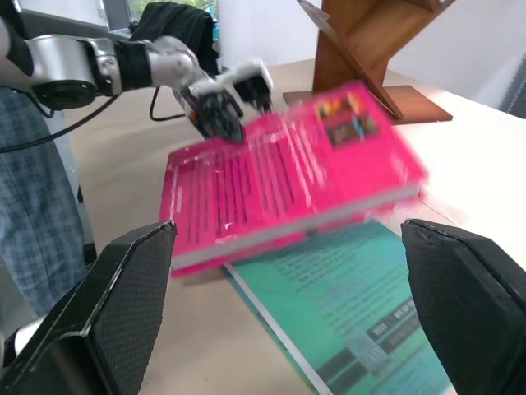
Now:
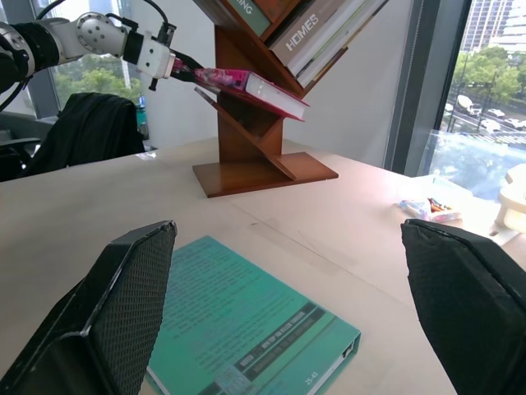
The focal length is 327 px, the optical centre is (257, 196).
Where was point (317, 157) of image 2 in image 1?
[425, 93]
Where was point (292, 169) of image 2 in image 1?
[400, 107]
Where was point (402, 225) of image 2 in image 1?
on the gripper
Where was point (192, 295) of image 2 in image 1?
[308, 245]
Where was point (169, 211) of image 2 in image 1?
hidden
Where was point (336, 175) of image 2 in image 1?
[450, 117]
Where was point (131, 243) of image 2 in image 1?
on the gripper
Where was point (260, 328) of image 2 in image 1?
[389, 294]
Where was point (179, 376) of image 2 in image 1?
[307, 335]
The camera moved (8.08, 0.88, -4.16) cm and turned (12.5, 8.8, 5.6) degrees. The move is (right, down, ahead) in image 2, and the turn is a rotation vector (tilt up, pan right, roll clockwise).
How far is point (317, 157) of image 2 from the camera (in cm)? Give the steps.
Same point in image 1: (425, 93)
Lens distortion: small
Without the rotation = (425, 93) rotated by (-12.5, -8.8, -5.6) degrees = (354, 159)
Disparity in x = 354 - 317 = 37 px
Pixels from centre = 354 - 257 = 97 px
Depth = (focal length * move right - pixels from centre * move ahead) / disparity = (327 * 8.08 - 97 * (-4.16)) / 37 = (2642.16 - (-403.52)) / 37 = 3045.68 / 37 = 82.3 cm
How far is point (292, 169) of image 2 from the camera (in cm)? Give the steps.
Same point in image 1: (400, 107)
Lens distortion: small
Without the rotation = (400, 107) rotated by (-12.5, -8.8, -5.6) degrees = (334, 173)
Disparity in x = 334 - 292 = 42 px
Pixels from centre = 334 - 257 = 77 px
Depth = (focal length * move right - pixels from centre * move ahead) / disparity = (327 * 8.08 - 77 * (-4.16)) / 42 = (2642.16 - (-320.32)) / 42 = 2962.48 / 42 = 70.5 cm
